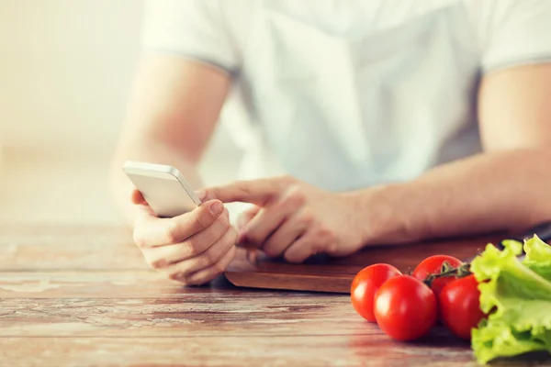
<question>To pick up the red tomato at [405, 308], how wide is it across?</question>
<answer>0.05 m.</answer>
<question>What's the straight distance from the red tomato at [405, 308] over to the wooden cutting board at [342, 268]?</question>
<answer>0.23 m.</answer>
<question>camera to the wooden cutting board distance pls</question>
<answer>1.11 m.</answer>
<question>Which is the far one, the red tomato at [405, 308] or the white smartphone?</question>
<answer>The white smartphone.</answer>
